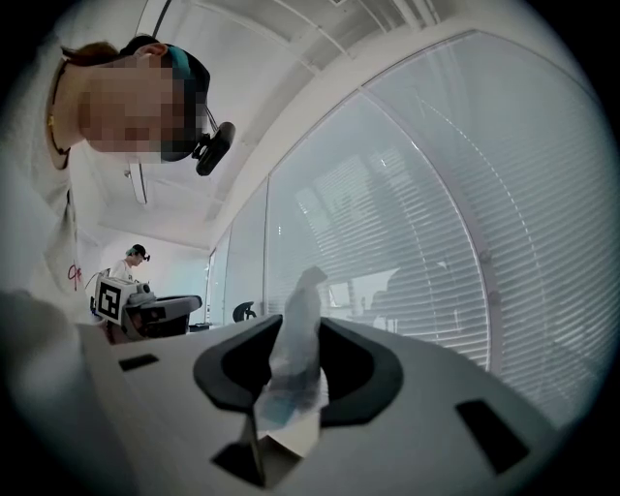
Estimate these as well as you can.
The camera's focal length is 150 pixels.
Input: distance from camera to pixel (342, 194), in millimeters? Leave out the unit.
Output: 664
Input: Please report the distance between the lens and pixel (247, 166). [millimeters] Leave out the unit.
Output: 2175
Input: Looking at this photo, what's the depth of pixel (415, 306), in millimeters? Leave out the unit.
Output: 366
Input: Estimate how far from the lens pixel (216, 314) is. [millimeters] Leave out the unit.
Output: 2019
Input: Do you think pixel (426, 207) or pixel (269, 162) is closer to the camera?
Output: pixel (426, 207)
